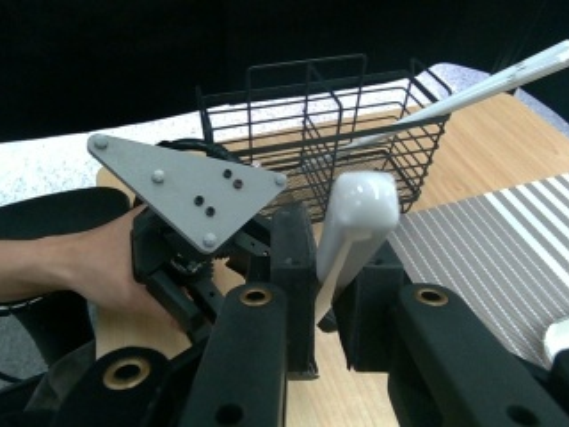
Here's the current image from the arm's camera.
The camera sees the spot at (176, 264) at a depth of 220 millimetres.
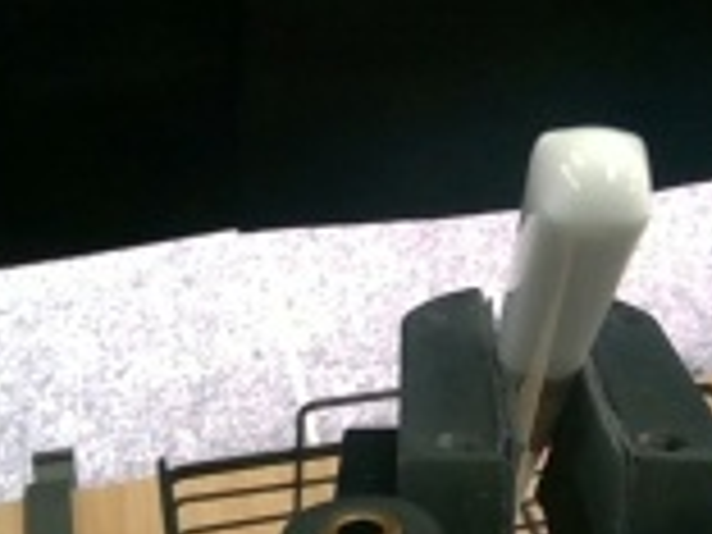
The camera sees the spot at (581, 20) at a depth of 1255 millimetres.
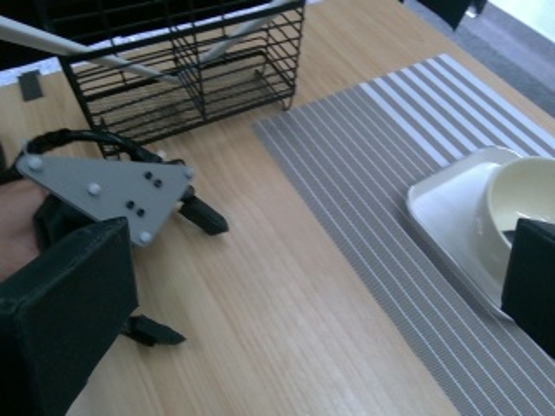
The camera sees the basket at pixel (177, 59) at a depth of 389 millimetres.
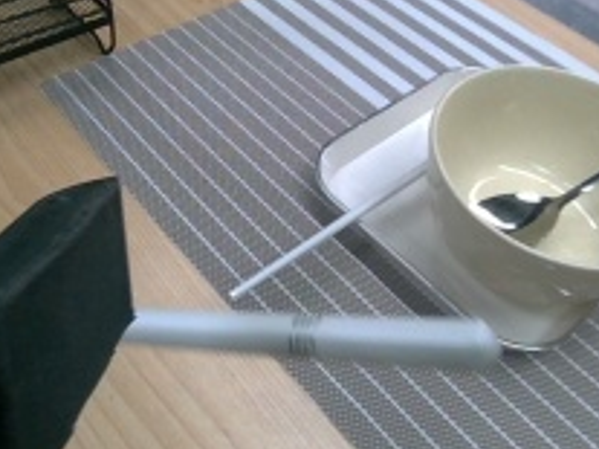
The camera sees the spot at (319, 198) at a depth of 335 millimetres.
